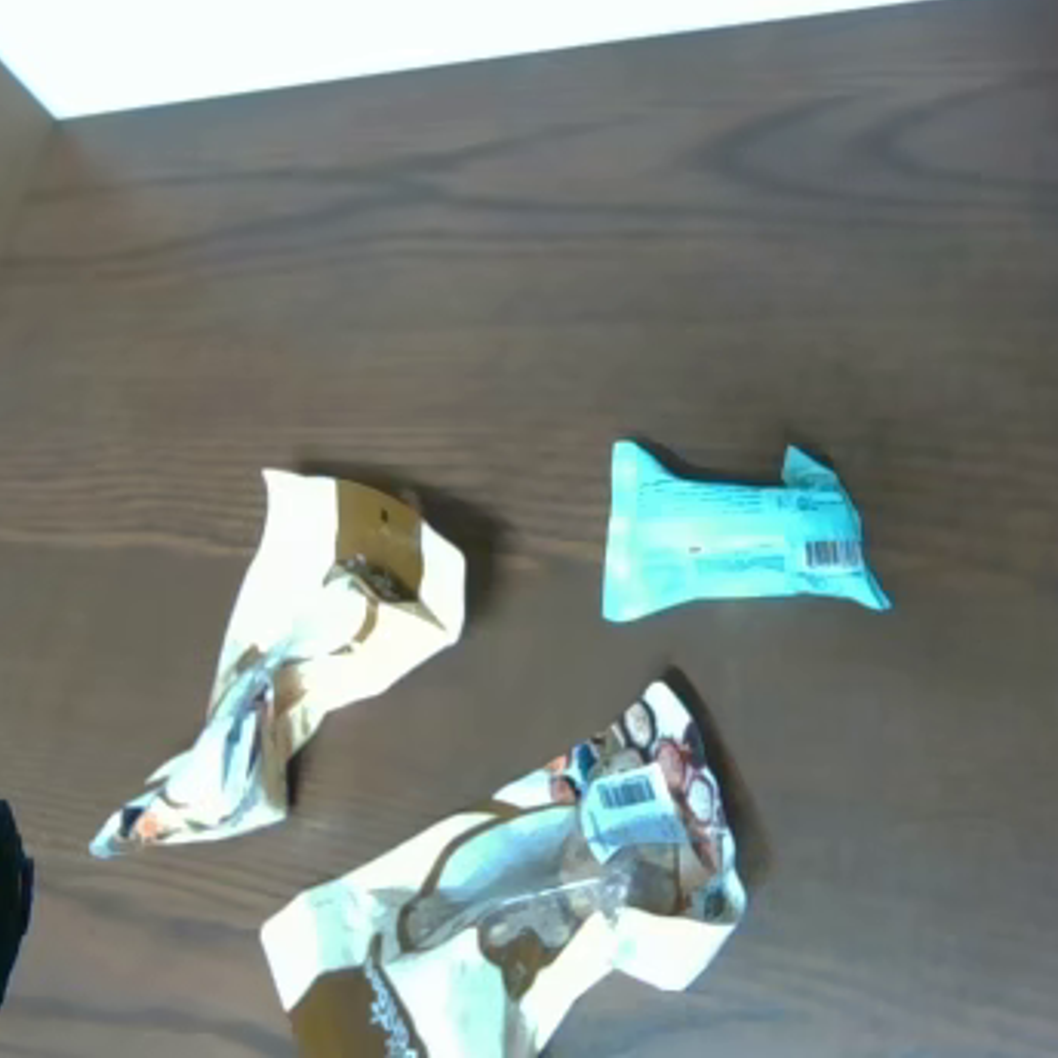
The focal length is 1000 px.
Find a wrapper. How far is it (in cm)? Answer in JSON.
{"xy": [349, 601], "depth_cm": 47.6}
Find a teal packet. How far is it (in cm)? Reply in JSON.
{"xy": [711, 539], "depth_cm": 44.2}
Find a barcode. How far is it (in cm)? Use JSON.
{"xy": [835, 552], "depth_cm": 42.7}
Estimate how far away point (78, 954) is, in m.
0.506
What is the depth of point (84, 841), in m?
0.529
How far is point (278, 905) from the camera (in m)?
0.482
